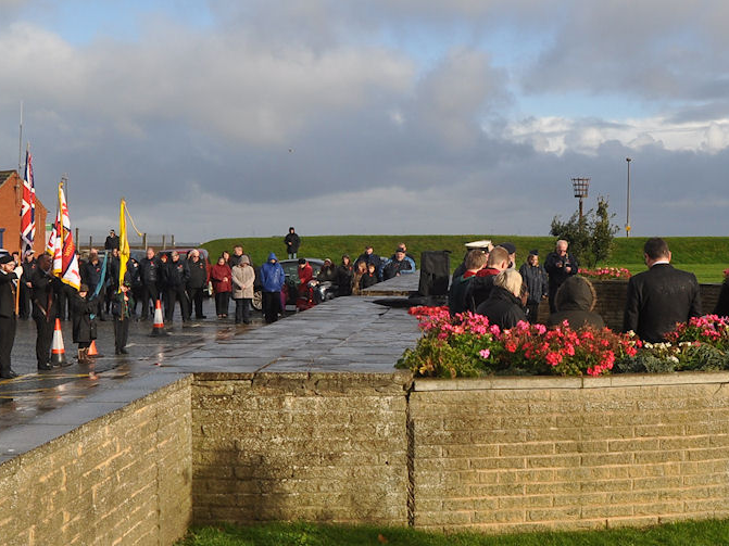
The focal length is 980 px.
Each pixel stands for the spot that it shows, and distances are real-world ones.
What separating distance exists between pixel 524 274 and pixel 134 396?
911 centimetres

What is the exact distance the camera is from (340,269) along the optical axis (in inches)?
1028

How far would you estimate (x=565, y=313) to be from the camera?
8091mm

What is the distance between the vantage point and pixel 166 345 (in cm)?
1754

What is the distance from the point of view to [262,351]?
9.79 metres

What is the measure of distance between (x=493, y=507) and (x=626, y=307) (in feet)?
7.25

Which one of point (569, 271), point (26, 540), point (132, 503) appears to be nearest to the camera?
point (26, 540)

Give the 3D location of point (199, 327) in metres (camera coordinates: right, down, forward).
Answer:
(-3.66, 1.20, 21.99)

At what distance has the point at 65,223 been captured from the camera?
13787 millimetres

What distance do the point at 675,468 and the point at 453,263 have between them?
45.2 meters

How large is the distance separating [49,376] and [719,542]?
265 inches

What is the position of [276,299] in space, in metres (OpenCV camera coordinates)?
(-1.97, 0.59, 22.23)

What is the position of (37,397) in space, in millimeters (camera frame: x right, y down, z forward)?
(-2523, 964, 7708)

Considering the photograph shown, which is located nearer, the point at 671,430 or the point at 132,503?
the point at 132,503

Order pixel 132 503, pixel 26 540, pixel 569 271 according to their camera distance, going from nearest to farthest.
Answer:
pixel 26 540 < pixel 132 503 < pixel 569 271

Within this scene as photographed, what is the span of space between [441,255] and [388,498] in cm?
1247

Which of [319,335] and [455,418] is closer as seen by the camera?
[455,418]

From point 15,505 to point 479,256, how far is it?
18.0ft

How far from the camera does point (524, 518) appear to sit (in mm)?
7240

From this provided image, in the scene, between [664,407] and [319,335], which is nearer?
[664,407]

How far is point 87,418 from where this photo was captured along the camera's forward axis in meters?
5.80

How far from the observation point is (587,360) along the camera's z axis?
737 cm

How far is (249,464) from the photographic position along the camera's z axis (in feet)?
23.7
